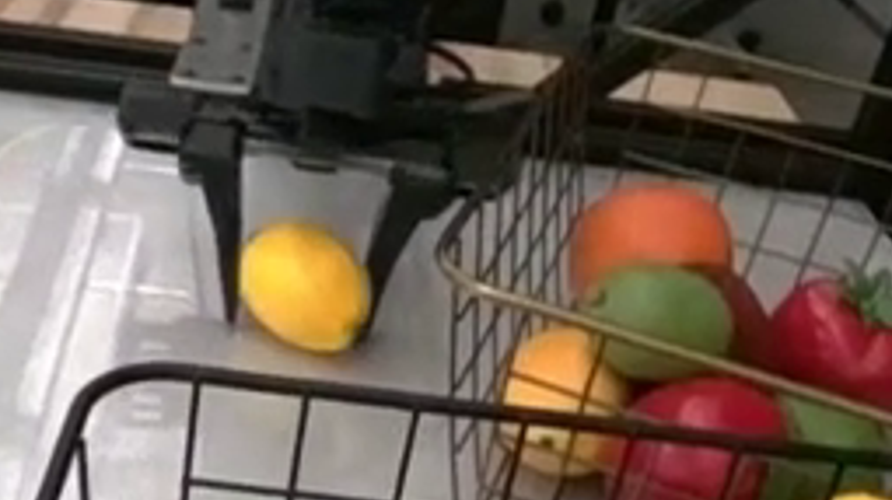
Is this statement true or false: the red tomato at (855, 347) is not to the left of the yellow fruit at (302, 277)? True
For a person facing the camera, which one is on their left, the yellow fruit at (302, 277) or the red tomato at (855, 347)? The red tomato
